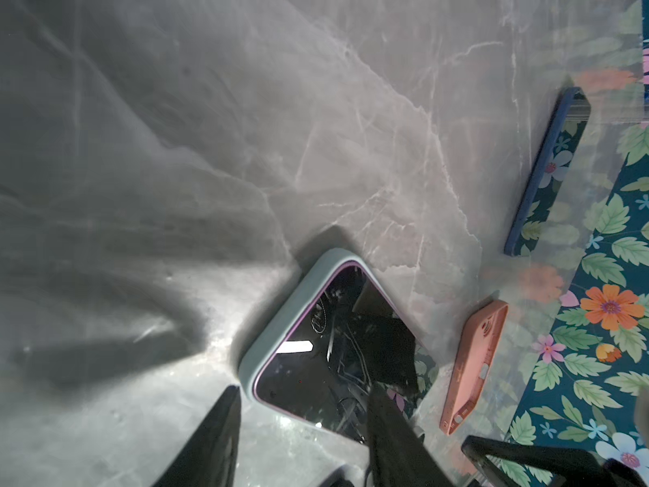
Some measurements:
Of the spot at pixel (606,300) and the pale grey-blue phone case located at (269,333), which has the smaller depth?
That's the pale grey-blue phone case located at (269,333).
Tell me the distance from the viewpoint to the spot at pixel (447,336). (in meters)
0.256 meters from the camera.
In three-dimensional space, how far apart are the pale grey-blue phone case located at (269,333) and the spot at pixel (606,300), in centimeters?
Close to 80.0 centimeters.
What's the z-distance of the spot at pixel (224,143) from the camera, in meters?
I'd say 0.085 meters.
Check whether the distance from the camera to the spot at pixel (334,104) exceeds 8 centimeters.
yes
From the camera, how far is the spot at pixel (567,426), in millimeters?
The spot at pixel (567,426) sits about 645 millimeters away.
